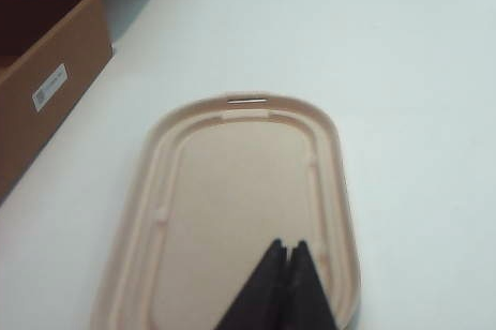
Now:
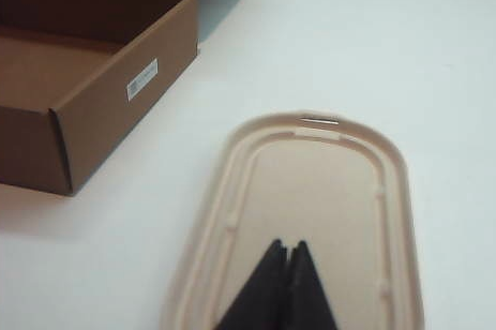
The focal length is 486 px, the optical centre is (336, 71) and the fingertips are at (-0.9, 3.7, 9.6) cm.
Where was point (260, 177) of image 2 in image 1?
[189, 166]
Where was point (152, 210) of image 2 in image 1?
[76, 219]
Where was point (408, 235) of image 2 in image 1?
[343, 197]
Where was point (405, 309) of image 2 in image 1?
[343, 267]
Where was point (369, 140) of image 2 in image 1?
[299, 112]
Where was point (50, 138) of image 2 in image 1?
out of view
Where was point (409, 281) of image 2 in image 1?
[346, 241]
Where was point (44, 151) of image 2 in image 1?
out of view
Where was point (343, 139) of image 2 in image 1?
[272, 115]
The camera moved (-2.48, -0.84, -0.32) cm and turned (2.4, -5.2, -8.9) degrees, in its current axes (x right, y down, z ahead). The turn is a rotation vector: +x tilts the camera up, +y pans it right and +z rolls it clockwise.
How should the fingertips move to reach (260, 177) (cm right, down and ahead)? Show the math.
In image 1: (189, 166)
Lens distortion: small
Corrected for the turn = (189, 166) rotated by (-2.4, 5.2, 8.9) degrees = (221, 164)
Parallax in x = 221 - 260 = -39 px
Pixels from centre = 221 - 336 = -115 px
Depth = (focal length * move right - pixels from centre * move ahead) / parallax = (486 * (-2.48) - (-115) * (-0.32)) / (-39) = (-1205.28 - 36.8) / (-39) = -1242.08 / (-39) = 31.8 cm
Right of the camera = (x - centre x) * depth / focal length = (260 - 336) * 31.8 / 486 = -5.0 cm
Down from the camera = (y - centre y) * depth / focal length = (177 - 71) * 31.8 / 486 = 6.9 cm
From the fingertips = (right, down, depth) - fingertips = (-5.0, 6.9, 31.8) - (-0.9, 3.7, 9.6) = (-4.1, 3.2, 22.2) cm
Is that point where the fingertips would close? no
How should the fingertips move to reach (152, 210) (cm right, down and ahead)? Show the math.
In image 1: (76, 219)
Lens distortion: small
Corrected for the turn = (76, 219) rotated by (-2.4, 5.2, 8.9) degrees = (107, 197)
Parallax in x = 107 - 152 = -45 px
Pixels from centre = 107 - 336 = -229 px
Depth = (focal length * move right - pixels from centre * move ahead) / parallax = (486 * (-2.48) - (-229) * (-0.32)) / (-45) = (-1205.28 - 73.28) / (-45) = -1278.56 / (-45) = 28.4 cm
Right of the camera: about -10.6 cm
Down from the camera: about 8.1 cm
From the fingertips = (right, down, depth) - fingertips = (-10.6, 8.1, 28.4) - (-0.9, 3.7, 9.6) = (-9.7, 4.4, 18.8) cm
Is that point where the fingertips would close? no
